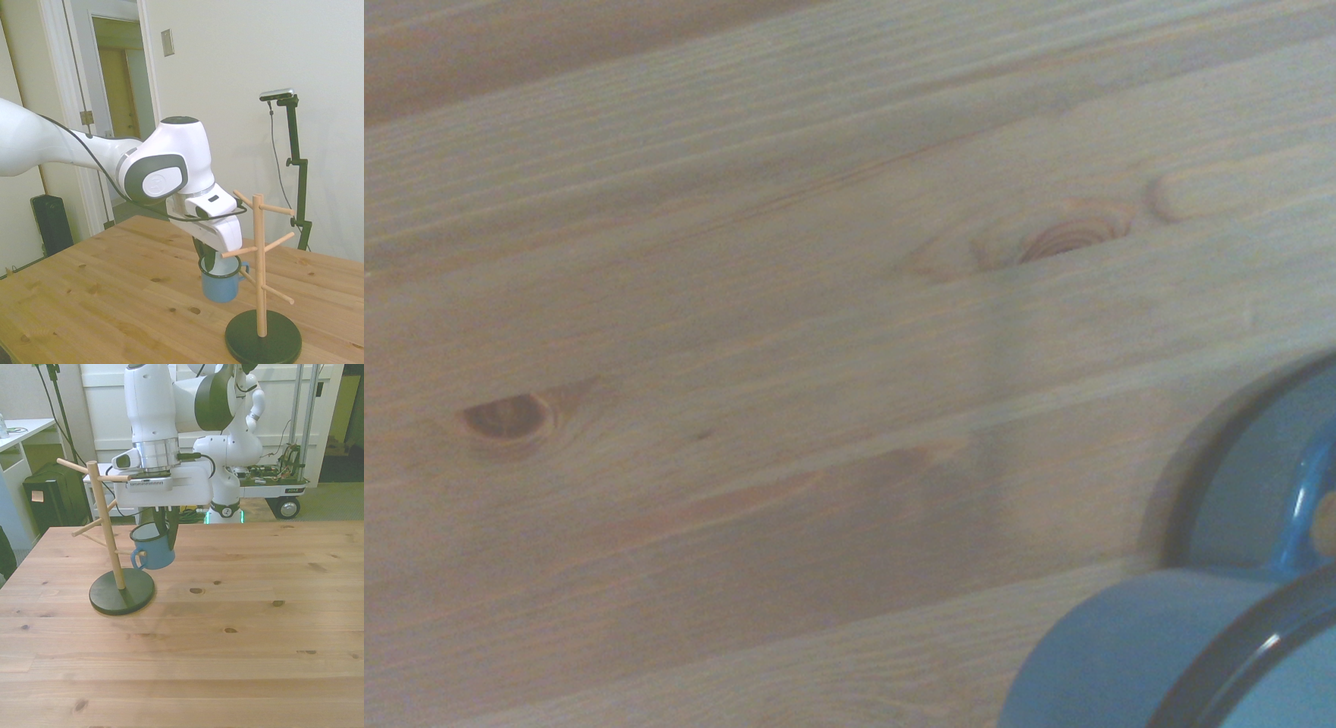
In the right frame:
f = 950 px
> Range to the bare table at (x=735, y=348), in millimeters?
I'd say 297 millimeters.
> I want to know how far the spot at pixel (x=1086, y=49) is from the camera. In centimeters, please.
I'd estimate 31.0 centimeters.
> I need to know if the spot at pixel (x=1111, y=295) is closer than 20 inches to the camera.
Yep
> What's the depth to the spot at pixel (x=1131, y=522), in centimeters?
Its depth is about 27.6 centimeters.
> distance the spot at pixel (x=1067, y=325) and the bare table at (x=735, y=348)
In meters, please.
roughly 0.102 meters
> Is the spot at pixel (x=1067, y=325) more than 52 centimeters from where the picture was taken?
Nope
